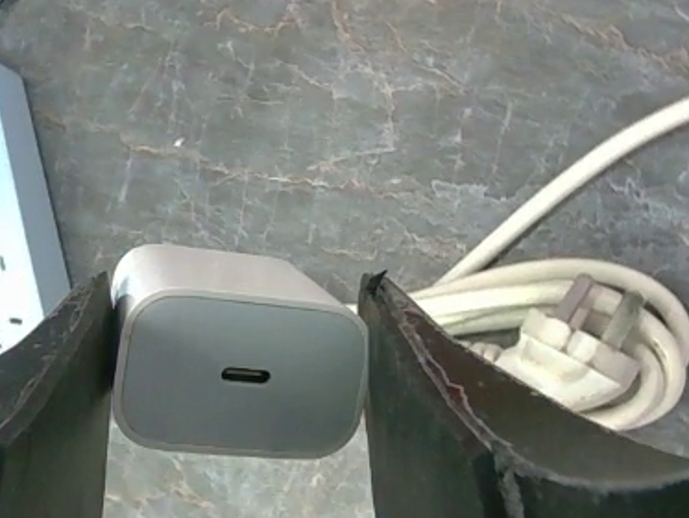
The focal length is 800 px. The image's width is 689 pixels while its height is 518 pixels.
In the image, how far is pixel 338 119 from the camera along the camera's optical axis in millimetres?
321

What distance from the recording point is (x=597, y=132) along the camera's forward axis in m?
0.285

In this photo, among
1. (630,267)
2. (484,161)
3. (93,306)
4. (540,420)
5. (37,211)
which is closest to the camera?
(540,420)

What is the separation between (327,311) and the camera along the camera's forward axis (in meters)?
0.130

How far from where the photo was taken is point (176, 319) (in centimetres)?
12.4

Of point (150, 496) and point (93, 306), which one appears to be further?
point (150, 496)

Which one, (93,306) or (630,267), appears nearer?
(93,306)

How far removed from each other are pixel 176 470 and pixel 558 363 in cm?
16.2

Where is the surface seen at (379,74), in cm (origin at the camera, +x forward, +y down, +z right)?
(31.8, -7.3, 1.3)

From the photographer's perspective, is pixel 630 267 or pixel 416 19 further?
pixel 416 19

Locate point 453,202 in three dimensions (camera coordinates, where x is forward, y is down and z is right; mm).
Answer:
(299, -21, 39)

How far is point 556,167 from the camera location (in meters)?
0.288

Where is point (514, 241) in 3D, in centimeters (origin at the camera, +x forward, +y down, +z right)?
(28.8, -0.7, 5.8)

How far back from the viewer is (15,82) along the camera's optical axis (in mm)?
379

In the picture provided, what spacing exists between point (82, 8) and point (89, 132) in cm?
6.8

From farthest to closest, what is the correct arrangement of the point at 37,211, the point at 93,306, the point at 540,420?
the point at 37,211 > the point at 93,306 > the point at 540,420

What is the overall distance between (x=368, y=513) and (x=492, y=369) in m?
0.206

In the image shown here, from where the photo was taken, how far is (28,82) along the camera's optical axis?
0.388 metres

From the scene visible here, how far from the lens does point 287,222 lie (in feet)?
1.058

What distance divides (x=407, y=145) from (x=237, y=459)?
138 mm

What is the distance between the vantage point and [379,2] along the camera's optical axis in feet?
1.059

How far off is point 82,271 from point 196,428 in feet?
0.806

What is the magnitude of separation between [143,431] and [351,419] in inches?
1.37
